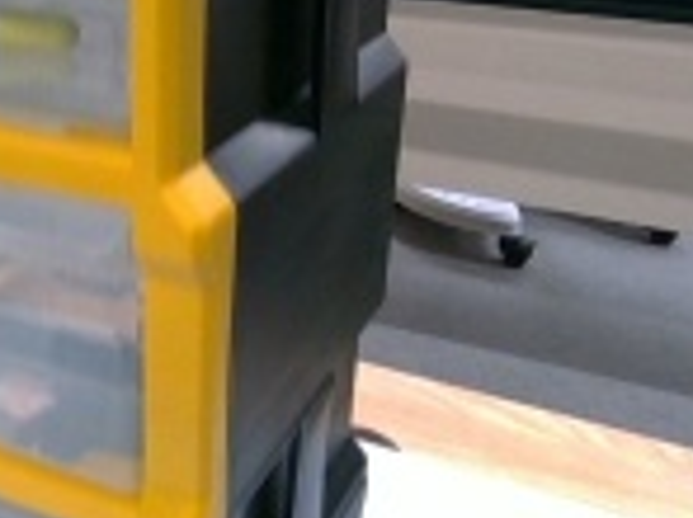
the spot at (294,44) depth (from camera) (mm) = 252
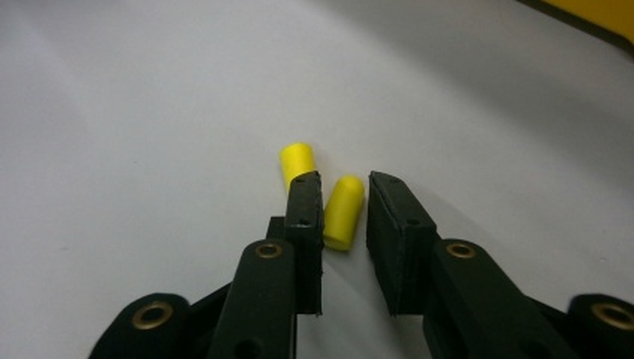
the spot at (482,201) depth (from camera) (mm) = 112
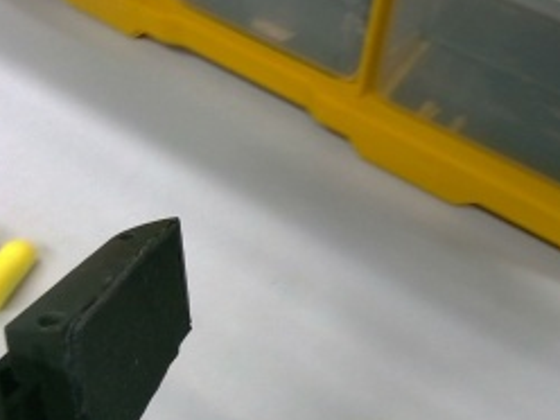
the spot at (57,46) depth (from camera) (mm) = 266
